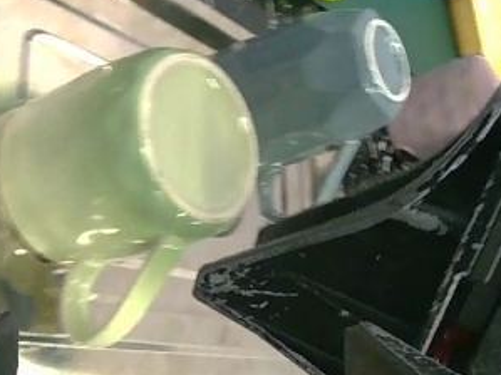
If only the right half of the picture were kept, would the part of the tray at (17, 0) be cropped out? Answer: yes
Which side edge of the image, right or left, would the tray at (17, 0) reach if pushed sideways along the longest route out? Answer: right
